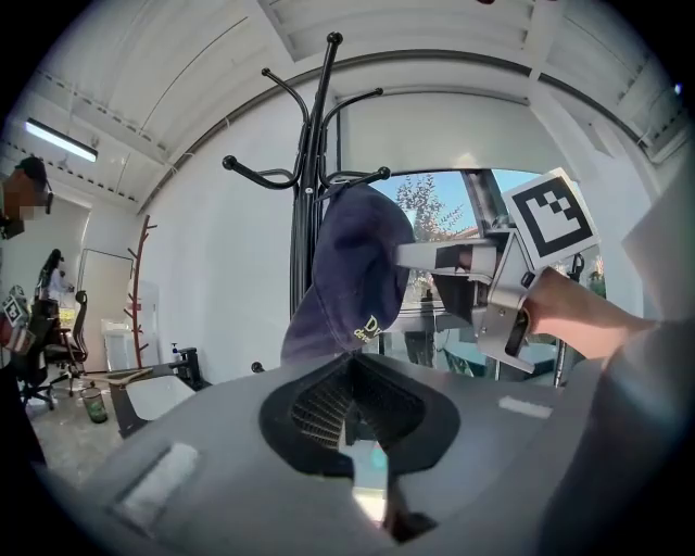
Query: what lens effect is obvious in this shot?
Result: Fisheye distortion with dark corners
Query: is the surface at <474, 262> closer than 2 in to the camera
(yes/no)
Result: No.
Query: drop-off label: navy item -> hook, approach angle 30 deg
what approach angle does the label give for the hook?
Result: The label gives an approach angle of 30 degrees.
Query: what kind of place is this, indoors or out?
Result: Indoors, a workshop or office-like room
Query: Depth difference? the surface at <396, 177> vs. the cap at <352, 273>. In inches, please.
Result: Approximately 24.1 in.
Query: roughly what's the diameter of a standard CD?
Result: A standard CD is about 12 cm across.
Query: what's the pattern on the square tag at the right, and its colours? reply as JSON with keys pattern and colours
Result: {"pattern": "blocky fiducial marker", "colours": ["black", "white"]}
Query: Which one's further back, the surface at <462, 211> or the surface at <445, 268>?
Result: The surface at <462, 211>.
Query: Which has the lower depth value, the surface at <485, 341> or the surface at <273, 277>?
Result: The surface at <485, 341>.
